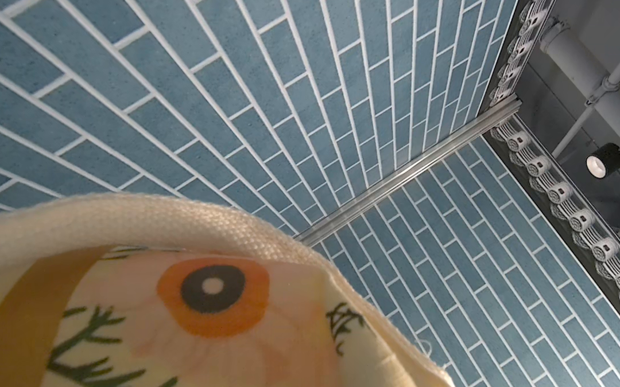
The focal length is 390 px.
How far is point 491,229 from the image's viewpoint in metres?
0.840

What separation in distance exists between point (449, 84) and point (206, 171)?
18.18 inches

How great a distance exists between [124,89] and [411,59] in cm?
39.4

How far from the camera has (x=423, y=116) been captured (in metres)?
0.769

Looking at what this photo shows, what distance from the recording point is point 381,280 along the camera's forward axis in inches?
33.82

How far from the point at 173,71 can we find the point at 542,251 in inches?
31.23

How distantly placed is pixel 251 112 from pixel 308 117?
3.96 inches

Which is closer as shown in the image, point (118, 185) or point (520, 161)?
point (118, 185)

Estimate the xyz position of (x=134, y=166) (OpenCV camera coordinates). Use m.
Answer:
(-0.204, -0.027, 0.509)

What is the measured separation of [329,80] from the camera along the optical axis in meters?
0.553

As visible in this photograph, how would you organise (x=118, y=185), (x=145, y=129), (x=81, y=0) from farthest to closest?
1. (x=118, y=185)
2. (x=145, y=129)
3. (x=81, y=0)

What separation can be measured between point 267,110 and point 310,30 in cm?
12.0

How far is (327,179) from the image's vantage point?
77.7cm

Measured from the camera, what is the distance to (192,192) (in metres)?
0.602

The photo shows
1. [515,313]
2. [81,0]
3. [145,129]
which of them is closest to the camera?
[81,0]

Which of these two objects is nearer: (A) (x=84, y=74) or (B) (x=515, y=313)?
(A) (x=84, y=74)

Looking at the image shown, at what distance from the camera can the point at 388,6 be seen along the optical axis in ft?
1.615

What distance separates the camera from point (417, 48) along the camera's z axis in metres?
0.586

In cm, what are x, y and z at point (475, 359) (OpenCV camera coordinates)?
(35.6, 33.6, 75.6)

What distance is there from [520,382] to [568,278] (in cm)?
24.1

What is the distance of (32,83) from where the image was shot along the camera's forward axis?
0.380 m

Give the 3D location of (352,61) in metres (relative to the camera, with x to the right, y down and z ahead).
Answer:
(0.062, -0.166, 0.542)

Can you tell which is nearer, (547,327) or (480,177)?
(547,327)
